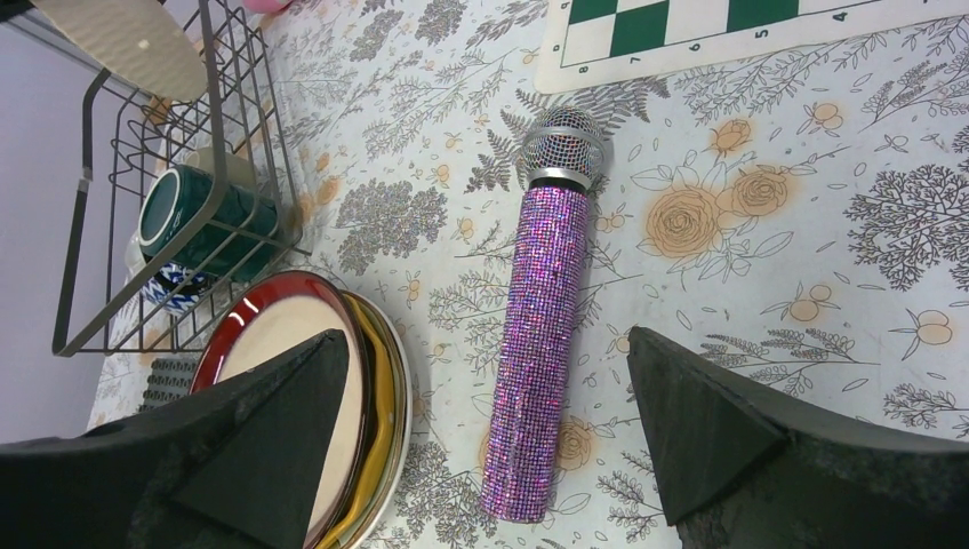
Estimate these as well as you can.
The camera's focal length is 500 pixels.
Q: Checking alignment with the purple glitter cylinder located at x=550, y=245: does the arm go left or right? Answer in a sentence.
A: The purple glitter cylinder located at x=550, y=245 is positioned to the gripper's right.
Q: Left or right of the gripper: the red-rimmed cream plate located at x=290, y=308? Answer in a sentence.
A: In this image, the red-rimmed cream plate located at x=290, y=308 sits on the gripper's left.
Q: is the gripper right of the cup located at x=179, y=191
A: yes
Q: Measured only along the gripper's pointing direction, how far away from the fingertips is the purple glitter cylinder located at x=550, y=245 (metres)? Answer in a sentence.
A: Measured along the approach axis, the fingertips are short of the purple glitter cylinder located at x=550, y=245 by 0.110 m.
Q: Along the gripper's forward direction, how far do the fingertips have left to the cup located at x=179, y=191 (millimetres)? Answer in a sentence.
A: Counting only the direction the gripper points, the cup located at x=179, y=191 is ahead of the jaw tips by 225 mm.
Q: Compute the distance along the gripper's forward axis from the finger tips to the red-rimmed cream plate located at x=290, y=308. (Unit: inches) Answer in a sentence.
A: Only counting the approach direction, the red-rimmed cream plate located at x=290, y=308 is forward of the fingertip plane by 5.4 in.
